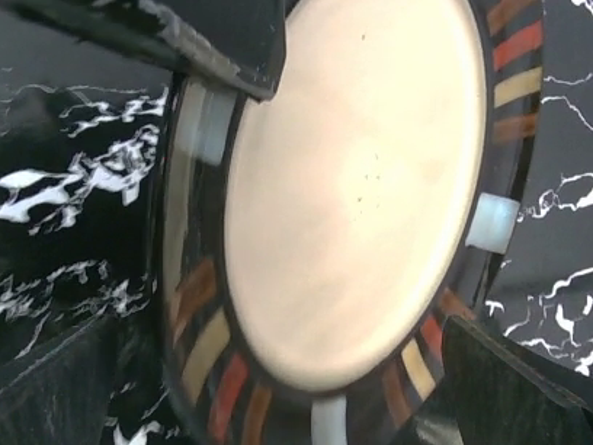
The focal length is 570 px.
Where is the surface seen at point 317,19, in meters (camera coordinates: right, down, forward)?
(0.006, -0.055, 0.158)

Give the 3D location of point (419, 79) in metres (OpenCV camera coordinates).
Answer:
(0.045, -0.052, 0.211)

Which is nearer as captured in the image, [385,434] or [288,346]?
[288,346]

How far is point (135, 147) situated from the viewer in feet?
0.791

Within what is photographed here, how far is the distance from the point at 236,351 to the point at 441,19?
137mm

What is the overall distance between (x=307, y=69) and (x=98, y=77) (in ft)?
0.393

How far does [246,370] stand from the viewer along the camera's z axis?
171mm

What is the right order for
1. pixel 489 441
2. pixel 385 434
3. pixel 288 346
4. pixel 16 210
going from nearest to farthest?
1. pixel 489 441
2. pixel 288 346
3. pixel 16 210
4. pixel 385 434

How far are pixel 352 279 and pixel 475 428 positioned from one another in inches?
3.71

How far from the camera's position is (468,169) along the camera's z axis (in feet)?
0.841

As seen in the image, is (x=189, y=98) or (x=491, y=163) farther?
(x=491, y=163)

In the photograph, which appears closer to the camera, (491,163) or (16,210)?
(16,210)

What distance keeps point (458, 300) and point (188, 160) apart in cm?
18.9

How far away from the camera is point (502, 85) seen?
0.246 metres

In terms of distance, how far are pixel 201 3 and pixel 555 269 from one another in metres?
0.279

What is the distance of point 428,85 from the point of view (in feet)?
0.708

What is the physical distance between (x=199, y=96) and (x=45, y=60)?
14.2 cm

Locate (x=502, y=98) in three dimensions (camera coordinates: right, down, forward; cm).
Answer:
(8.9, -5.3, 25.0)

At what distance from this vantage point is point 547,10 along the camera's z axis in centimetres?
34.9

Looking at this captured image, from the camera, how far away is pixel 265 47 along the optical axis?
120 millimetres

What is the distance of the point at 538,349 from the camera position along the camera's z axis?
0.979ft

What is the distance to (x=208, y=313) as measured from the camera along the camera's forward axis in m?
0.147

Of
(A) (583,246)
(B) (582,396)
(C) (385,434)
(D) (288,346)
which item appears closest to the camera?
(B) (582,396)
